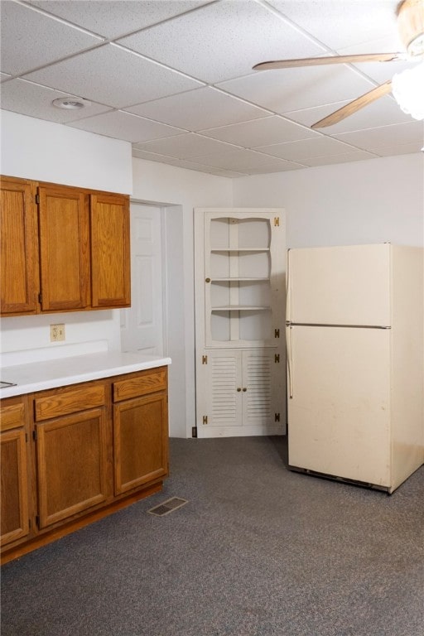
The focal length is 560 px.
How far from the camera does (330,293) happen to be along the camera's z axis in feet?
12.4

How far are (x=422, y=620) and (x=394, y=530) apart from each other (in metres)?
0.82

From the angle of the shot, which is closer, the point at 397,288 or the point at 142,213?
the point at 397,288

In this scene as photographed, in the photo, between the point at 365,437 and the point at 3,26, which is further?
the point at 365,437

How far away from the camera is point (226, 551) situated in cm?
293

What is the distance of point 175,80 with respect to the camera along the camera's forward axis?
265 centimetres

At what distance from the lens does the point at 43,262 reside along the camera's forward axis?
3213 millimetres

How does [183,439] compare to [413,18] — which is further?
[183,439]

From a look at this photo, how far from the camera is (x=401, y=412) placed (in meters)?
3.80

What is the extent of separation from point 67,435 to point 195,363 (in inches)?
80.6

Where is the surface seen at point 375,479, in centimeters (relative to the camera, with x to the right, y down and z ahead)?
(108, 107, 366)

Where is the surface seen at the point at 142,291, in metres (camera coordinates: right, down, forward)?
(-0.60, -0.23, 4.78)

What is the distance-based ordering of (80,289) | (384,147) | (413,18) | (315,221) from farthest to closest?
1. (315,221)
2. (384,147)
3. (80,289)
4. (413,18)

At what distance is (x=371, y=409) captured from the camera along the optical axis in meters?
3.68

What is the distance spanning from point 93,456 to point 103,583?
76 cm

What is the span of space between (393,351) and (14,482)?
2.41 meters

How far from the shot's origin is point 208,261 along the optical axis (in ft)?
16.0

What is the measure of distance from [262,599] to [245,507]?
0.98 metres

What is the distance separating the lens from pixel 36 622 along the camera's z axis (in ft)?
7.71

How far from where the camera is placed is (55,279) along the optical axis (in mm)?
3299

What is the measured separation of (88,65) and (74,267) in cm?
127

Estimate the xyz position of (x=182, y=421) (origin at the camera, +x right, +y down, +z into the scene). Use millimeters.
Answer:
(-263, 922, 4965)

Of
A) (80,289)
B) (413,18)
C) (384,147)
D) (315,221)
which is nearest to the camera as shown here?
(413,18)
